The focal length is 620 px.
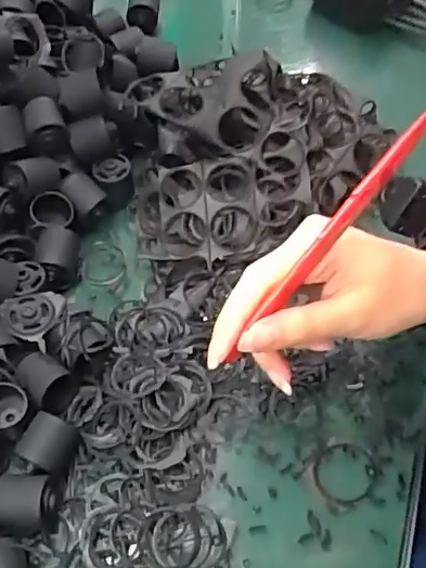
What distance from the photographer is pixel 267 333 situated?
27.5cm

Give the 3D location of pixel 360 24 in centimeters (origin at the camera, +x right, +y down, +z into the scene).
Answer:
(13.6, -24.0, 59.9)

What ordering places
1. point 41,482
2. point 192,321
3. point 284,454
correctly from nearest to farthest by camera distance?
point 41,482, point 284,454, point 192,321

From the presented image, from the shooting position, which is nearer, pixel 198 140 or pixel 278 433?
pixel 278 433

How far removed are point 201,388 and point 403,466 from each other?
13.2 cm

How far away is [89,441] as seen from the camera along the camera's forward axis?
37.0 centimetres

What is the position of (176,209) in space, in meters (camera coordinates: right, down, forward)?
(-0.027, -0.054, 0.459)

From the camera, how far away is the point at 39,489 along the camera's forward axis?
341 mm

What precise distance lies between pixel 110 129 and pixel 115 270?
10.5 cm

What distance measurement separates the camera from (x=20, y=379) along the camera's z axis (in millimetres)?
372

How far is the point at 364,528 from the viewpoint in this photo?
356 millimetres

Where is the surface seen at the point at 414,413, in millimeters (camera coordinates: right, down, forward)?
(127, 82, 395)

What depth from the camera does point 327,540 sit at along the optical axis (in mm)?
352

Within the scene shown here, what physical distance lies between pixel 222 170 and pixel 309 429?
20.2 centimetres

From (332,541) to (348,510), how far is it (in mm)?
21

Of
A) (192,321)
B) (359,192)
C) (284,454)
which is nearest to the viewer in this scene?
(359,192)

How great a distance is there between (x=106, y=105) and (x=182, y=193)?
3.38 inches

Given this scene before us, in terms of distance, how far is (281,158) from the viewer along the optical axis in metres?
0.47

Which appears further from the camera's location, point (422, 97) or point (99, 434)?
point (422, 97)

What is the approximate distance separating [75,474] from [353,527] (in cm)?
16.8

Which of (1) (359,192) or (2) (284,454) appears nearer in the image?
(1) (359,192)

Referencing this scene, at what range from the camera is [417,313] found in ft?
1.02

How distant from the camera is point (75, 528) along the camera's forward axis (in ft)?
1.16
